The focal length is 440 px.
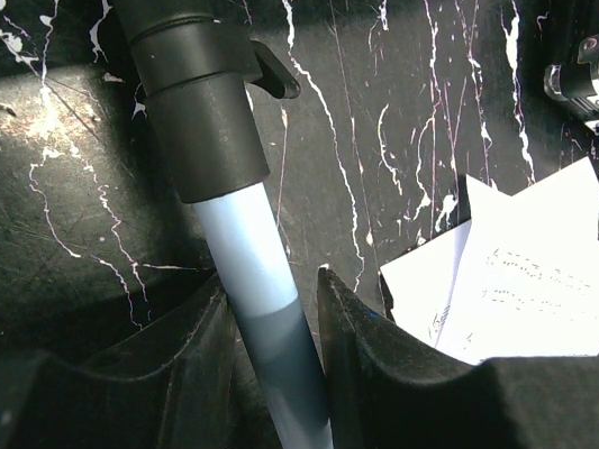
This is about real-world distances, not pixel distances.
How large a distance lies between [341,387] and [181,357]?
28 millimetres

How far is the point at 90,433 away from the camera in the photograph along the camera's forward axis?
0.04 m

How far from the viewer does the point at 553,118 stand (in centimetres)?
27.6

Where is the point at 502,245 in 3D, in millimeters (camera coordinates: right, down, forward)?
(113, 12, 247)

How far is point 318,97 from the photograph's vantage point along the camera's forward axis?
0.17 m

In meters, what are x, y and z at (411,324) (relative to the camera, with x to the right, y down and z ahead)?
(0.052, 0.047, 0.208)

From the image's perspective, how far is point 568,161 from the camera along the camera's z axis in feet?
0.96

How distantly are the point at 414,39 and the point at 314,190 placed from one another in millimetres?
86

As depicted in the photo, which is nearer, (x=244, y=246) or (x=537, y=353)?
(x=244, y=246)

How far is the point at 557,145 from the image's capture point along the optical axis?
0.28m

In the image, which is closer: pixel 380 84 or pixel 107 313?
pixel 107 313

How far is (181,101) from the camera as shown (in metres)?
0.10

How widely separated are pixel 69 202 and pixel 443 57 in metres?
0.17

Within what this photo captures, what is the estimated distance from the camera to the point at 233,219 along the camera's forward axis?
0.11 m

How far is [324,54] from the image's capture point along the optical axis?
0.548 ft

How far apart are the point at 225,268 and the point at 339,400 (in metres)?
0.05

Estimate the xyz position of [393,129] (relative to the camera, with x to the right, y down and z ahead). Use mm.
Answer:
(41, -41, 193)

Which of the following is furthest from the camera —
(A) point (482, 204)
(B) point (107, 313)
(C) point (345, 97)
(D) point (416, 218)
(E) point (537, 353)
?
(E) point (537, 353)

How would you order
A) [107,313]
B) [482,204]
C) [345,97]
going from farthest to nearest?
[482,204]
[345,97]
[107,313]

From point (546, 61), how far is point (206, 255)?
0.23 meters

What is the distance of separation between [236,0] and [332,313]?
10.7 cm

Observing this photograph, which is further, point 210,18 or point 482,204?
point 482,204

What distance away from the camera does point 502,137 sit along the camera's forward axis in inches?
9.63
